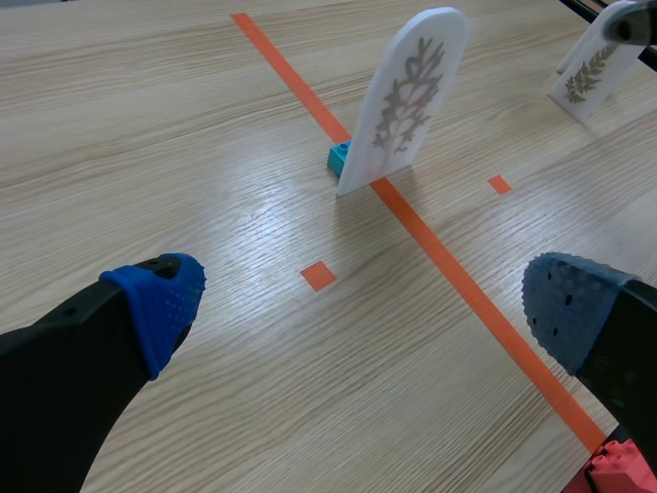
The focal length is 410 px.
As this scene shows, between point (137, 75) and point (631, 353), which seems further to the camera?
point (137, 75)

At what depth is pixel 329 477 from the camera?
24.1cm

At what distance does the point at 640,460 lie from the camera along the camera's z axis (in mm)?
240

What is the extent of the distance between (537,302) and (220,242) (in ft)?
0.802

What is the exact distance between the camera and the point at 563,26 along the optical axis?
1.877ft

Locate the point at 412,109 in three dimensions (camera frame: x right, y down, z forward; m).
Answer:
(0.060, -0.109, 0.302)

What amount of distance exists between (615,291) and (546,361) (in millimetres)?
258

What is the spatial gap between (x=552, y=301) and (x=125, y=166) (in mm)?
327

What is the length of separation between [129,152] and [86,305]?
0.991 ft

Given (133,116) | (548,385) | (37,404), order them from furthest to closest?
(133,116)
(548,385)
(37,404)

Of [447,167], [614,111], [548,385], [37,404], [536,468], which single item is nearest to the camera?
[37,404]

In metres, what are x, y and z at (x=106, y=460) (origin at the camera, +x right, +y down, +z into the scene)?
(-0.128, 0.117, 0.225)

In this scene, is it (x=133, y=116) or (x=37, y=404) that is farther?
(x=133, y=116)

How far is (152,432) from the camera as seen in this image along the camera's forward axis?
23.6cm

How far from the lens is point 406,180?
1.218ft

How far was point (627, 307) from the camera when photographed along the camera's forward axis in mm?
79

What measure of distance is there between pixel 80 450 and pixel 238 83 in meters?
0.387

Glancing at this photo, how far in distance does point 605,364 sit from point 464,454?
207 mm

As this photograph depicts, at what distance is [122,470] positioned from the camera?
0.735ft

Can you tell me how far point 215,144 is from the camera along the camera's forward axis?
1.158ft

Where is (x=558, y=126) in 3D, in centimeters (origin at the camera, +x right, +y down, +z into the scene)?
(25.7, -14.5, 45.4)

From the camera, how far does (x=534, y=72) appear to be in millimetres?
500

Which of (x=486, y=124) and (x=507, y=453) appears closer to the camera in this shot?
(x=507, y=453)
